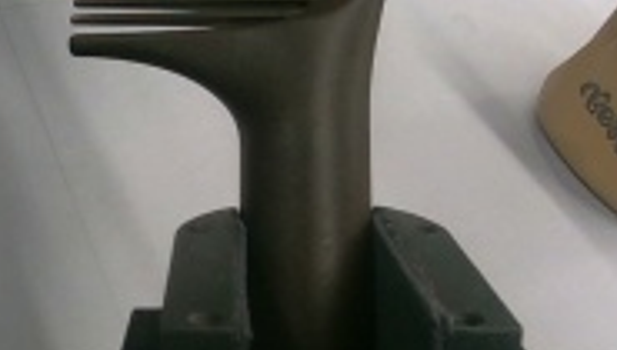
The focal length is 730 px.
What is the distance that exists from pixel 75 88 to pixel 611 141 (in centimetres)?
20.1

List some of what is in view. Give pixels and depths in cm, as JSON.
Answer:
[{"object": "comb", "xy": [291, 51], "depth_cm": 9.1}]

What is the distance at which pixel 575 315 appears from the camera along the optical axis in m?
0.26

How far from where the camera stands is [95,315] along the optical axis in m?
0.21

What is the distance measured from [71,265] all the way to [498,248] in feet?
0.50

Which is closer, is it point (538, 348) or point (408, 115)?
point (538, 348)

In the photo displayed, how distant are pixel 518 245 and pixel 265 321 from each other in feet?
0.67

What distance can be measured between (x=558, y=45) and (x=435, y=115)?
0.09 meters

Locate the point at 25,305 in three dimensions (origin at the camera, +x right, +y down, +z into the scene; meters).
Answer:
(-0.086, 0.039, 0.210)

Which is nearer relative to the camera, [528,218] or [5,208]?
[5,208]

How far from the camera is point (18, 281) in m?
0.21

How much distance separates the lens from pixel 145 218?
24.2cm

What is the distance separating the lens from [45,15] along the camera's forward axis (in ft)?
0.97

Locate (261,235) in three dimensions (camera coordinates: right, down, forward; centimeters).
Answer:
(-0.6, 0.8, 9.1)

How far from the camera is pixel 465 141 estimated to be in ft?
1.00

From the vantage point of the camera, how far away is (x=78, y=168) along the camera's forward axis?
0.25 metres

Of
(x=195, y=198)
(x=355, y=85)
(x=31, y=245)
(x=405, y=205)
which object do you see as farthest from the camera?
(x=405, y=205)

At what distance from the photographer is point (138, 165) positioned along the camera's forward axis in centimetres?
25.6
